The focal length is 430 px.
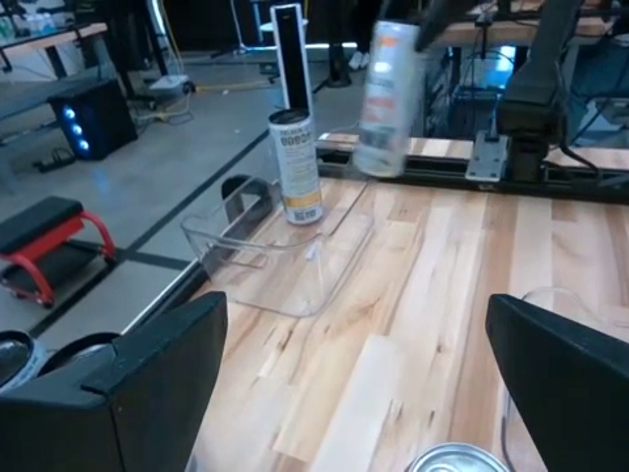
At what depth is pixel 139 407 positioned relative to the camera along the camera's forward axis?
0.215 ft

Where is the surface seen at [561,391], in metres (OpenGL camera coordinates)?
(0.046, -0.029, -0.078)

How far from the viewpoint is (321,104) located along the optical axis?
3.635 m

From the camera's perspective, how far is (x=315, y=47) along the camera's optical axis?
13.826ft

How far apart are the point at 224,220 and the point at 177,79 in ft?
13.309

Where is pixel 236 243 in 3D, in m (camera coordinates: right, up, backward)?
(-0.081, -0.008, -0.442)

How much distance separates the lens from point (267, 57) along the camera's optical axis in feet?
16.074

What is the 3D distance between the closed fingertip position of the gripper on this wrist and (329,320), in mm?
371

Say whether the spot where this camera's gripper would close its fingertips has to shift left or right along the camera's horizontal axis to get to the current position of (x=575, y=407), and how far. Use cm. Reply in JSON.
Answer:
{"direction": "right", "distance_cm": 3.5}

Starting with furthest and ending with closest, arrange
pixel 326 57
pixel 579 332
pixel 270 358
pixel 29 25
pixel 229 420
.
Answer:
1. pixel 326 57
2. pixel 29 25
3. pixel 270 358
4. pixel 229 420
5. pixel 579 332

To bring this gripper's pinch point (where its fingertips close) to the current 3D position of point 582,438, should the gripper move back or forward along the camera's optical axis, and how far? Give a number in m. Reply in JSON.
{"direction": "back", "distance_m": 0.036}

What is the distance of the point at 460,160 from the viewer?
708mm

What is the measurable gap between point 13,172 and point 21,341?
367.7 centimetres

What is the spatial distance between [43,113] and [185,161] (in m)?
1.416

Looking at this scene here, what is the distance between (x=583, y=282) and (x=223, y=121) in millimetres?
3464

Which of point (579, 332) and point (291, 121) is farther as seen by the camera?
point (291, 121)

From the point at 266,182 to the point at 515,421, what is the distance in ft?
1.553

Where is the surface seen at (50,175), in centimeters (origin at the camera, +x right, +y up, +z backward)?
(-193.2, 44.5, -311.5)

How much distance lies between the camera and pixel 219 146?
10.390ft

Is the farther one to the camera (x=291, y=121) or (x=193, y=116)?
(x=193, y=116)

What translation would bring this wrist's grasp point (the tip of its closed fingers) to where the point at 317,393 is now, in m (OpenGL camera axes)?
(-0.009, -0.128, -0.287)

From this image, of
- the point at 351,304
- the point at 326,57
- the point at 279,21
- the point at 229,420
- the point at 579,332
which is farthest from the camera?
the point at 326,57

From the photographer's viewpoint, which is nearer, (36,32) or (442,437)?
(442,437)

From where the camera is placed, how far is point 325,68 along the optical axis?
411.3 cm

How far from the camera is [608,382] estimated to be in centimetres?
6.7

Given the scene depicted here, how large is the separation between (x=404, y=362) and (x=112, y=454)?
1.261ft

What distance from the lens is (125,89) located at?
388.6cm
